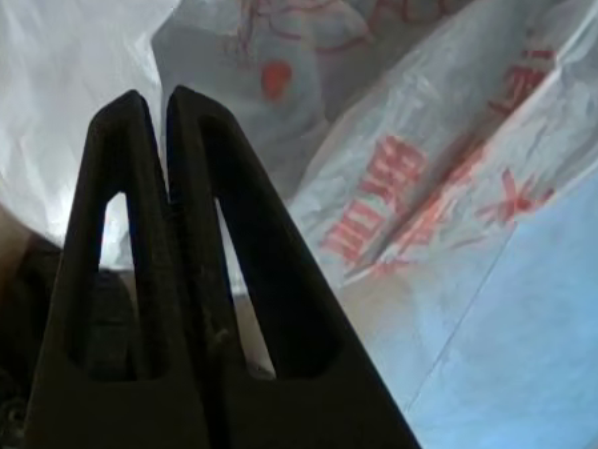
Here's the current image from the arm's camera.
how far between the surface at (556, 437) and the surface at (528, 324)
around 0.254 m
Would you say the surface at (396, 97) is behind the surface at (528, 324), depth-wise, from the camera's view? Yes or no?
no
what is distance of the surface at (304, 143) to the camera
around 0.317 m
Depth-wise, which is further back, the surface at (424, 124) or the surface at (582, 373)?
the surface at (582, 373)
Straight-line distance, the surface at (582, 373) to the surface at (304, 143)?
around 0.836 m
Say whether the surface at (53, 125) is located less than 0.1 m from the camera that shot this. Yes or no?
no
Distance of the surface at (556, 437) from the lens?
around 1.159 m
